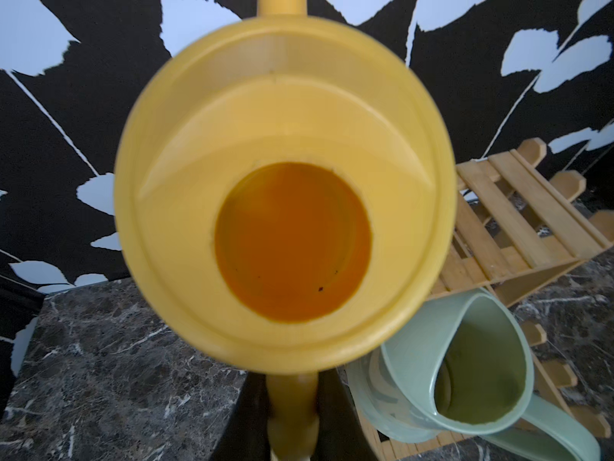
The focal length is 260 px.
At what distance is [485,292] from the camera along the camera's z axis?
232 mm

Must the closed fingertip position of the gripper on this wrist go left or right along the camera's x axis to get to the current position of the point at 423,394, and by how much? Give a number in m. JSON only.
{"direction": "right", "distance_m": 0.089}

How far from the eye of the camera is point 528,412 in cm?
19.7

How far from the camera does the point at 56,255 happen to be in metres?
0.434

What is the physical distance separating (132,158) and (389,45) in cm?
32.0

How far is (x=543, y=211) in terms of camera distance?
8.47 inches

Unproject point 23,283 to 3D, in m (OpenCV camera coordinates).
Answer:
(-0.549, 0.096, 0.471)

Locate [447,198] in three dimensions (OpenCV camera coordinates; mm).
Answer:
(35, -8, 66)

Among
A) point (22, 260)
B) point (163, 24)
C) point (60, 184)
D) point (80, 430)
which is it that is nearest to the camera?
point (163, 24)

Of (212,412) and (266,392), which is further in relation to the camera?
(212,412)

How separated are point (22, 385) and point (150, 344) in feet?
0.734

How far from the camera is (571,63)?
364mm

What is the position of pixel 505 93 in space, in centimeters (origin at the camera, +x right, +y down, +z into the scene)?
(28.1, -18.3, 37.7)

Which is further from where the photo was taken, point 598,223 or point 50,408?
point 50,408

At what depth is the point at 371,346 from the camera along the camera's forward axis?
0.208 feet

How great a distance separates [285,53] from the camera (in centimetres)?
5.8

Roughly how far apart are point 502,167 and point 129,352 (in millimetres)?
589

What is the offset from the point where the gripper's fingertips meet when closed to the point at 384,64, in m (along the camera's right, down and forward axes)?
(0.023, -0.084, -0.037)

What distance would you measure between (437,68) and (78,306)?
72.0cm

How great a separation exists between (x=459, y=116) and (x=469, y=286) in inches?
11.97

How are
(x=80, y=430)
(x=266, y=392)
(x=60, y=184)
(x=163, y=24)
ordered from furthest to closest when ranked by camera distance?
(x=80, y=430) → (x=60, y=184) → (x=163, y=24) → (x=266, y=392)

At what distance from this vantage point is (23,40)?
0.694 ft

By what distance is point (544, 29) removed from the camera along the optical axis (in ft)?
1.035

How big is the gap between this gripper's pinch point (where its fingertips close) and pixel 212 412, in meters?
0.393

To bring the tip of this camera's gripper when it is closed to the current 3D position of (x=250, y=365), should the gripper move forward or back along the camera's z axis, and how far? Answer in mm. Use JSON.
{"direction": "back", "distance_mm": 36}

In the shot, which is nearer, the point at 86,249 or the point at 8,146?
the point at 8,146

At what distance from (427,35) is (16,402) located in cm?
79.1
